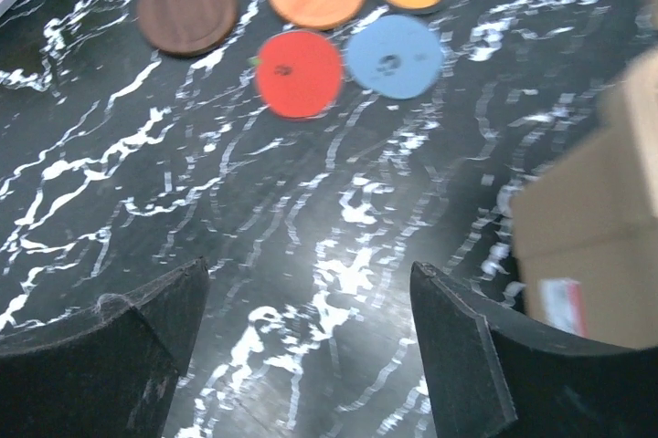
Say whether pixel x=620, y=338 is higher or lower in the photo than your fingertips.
Lower.
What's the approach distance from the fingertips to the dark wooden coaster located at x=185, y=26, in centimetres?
Around 28.7cm.
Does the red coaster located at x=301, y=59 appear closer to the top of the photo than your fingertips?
Yes.
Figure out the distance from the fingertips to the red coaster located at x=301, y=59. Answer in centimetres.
Around 26.3cm.
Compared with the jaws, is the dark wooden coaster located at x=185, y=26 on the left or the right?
Left.
